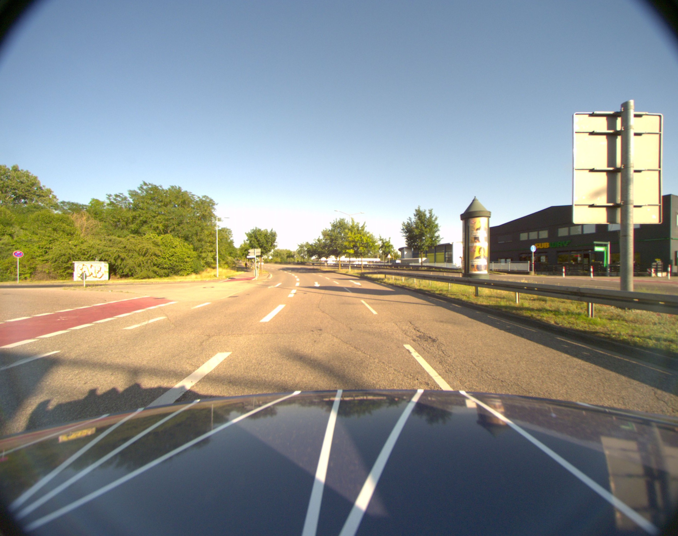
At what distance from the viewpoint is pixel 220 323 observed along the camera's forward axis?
23.8 ft

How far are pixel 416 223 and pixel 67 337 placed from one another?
36550 mm

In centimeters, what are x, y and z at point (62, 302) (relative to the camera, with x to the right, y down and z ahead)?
(-1354, 154, 1162)

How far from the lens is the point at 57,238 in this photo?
92.9 feet

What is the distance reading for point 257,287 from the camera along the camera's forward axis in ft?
60.2

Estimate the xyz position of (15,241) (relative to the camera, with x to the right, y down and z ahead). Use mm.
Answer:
(-35061, -3115, 25650)

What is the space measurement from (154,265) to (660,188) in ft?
129

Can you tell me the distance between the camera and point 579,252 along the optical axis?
31.8m

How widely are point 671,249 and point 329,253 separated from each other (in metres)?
41.1

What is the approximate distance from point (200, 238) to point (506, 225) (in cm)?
4690

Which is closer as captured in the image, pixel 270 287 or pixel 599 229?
pixel 599 229

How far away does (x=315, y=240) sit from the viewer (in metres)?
57.9

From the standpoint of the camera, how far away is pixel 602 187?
21.3ft

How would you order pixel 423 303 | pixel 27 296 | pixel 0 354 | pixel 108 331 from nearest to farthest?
pixel 0 354 < pixel 108 331 < pixel 423 303 < pixel 27 296

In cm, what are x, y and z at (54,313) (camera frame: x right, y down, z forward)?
(-1066, 159, 889)

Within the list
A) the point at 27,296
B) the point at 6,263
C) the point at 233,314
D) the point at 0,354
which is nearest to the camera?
the point at 0,354

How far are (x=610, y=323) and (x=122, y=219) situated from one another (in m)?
55.0

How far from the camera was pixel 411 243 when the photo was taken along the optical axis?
39761 mm

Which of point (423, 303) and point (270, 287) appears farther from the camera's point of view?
point (270, 287)

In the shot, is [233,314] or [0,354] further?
[233,314]

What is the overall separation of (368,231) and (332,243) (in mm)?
14908

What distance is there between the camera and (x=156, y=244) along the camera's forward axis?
97.7ft

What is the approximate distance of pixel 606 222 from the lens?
6.51 metres
